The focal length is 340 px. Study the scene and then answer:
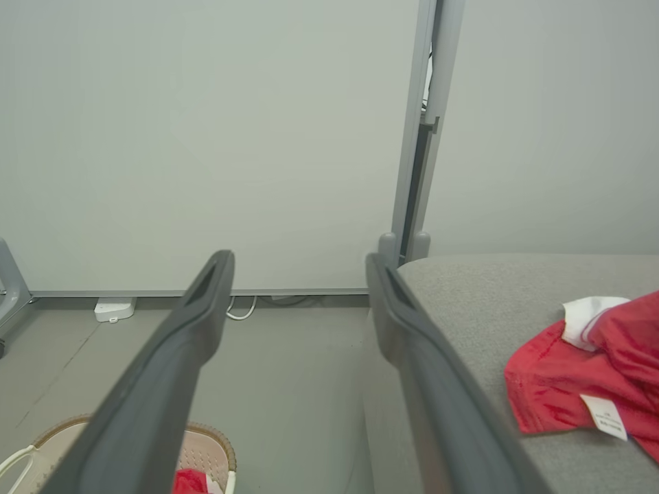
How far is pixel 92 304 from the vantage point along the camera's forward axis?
893 millimetres

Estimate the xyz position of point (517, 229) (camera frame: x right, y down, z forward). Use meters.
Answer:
(0.444, -0.042, 0.825)

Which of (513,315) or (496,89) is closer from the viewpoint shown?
(513,315)

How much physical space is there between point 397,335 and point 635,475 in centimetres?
27.5

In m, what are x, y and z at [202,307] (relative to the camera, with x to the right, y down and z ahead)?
(-0.032, 0.015, 0.081)

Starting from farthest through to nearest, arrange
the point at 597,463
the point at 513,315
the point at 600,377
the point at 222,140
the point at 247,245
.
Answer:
the point at 247,245, the point at 222,140, the point at 513,315, the point at 600,377, the point at 597,463

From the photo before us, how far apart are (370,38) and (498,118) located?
0.300 metres

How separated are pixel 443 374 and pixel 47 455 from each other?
606 millimetres

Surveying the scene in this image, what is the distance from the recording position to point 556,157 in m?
0.736

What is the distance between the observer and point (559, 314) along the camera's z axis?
1.215 ft

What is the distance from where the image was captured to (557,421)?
254mm

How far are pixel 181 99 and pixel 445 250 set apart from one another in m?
0.678

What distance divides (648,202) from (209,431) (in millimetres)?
1036

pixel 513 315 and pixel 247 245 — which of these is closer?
pixel 513 315

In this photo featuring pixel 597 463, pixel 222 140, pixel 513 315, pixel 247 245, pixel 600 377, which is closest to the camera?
pixel 597 463

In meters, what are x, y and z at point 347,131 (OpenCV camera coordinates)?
(0.034, -0.235, 0.682)

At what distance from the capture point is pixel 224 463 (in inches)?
17.07

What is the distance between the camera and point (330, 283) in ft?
2.848

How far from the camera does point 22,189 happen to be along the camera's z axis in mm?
681

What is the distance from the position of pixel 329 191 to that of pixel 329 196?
13 mm

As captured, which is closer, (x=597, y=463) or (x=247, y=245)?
(x=597, y=463)

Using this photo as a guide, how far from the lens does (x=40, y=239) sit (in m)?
0.743

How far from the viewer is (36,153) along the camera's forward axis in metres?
0.646
